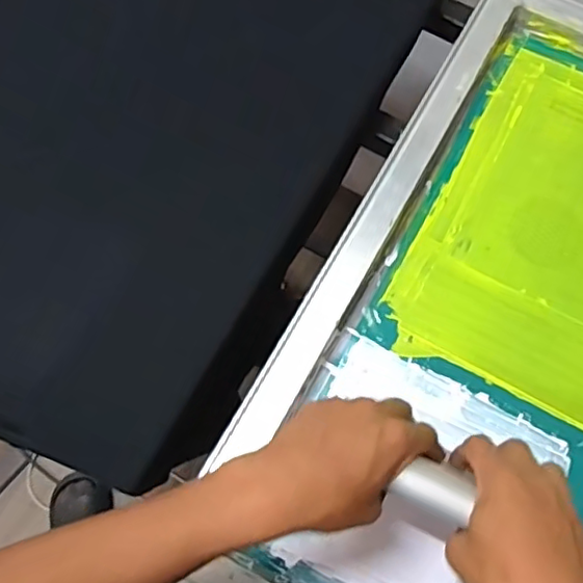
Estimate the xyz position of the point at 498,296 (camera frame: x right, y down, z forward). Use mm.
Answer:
(188, 5, 567)

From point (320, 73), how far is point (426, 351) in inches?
12.89

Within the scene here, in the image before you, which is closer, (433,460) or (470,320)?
(433,460)

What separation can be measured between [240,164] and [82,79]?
7.02 inches

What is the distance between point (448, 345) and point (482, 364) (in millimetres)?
33

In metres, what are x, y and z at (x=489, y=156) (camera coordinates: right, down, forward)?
(0.197, -0.132, 0.621)

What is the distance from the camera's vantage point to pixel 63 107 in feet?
2.130

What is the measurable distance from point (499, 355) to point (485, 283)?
0.069 metres

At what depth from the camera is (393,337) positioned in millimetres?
551

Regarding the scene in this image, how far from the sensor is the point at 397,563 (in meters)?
0.483

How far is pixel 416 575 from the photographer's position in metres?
0.481

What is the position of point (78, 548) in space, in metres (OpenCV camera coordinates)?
(-0.109, 0.133, 0.329)

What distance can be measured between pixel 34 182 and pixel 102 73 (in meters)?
0.131

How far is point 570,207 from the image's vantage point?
23.66 inches

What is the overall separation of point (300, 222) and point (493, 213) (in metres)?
0.183

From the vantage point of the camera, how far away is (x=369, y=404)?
1.338ft

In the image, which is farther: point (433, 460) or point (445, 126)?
point (445, 126)

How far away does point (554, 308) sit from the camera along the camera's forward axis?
558 mm

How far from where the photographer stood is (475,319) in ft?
1.833

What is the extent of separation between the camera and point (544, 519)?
353 millimetres
